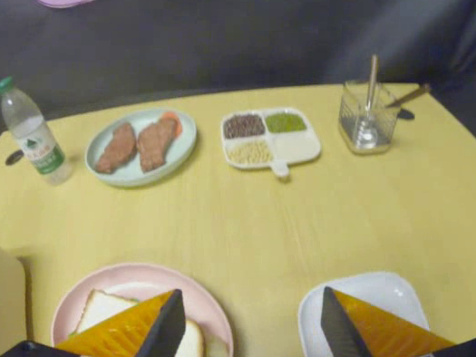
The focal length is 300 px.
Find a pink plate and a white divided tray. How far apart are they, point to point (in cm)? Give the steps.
Pink plate: at (131, 280), depth ≈ 30.6 cm
White divided tray: at (293, 147), depth ≈ 49.9 cm
Difference across the image ≈ 28.6 cm
Depth difference = 49.9 - 30.6 = 19.3 cm
Total distance = √(difference across the image² + depth difference²) = √(28.6² + 19.3²) = 34.5 cm
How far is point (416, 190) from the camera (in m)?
0.44
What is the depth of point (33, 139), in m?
0.38
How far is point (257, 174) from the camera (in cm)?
46.8
